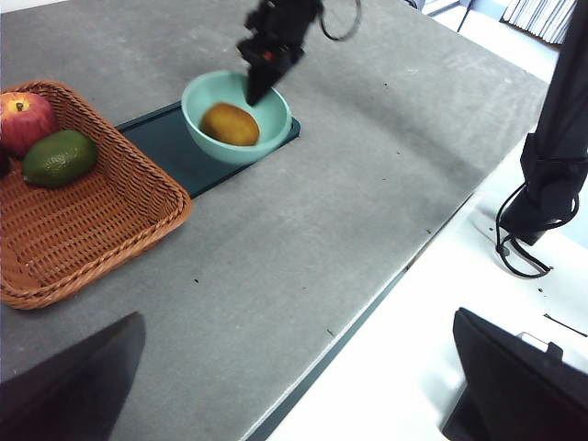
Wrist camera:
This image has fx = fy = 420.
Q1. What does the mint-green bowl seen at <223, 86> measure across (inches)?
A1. 5.5 in

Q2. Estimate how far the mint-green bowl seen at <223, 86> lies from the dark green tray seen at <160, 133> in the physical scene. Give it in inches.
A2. 4.5 in

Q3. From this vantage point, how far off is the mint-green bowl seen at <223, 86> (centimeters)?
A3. 58.7 cm

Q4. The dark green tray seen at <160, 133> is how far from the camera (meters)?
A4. 0.601 m

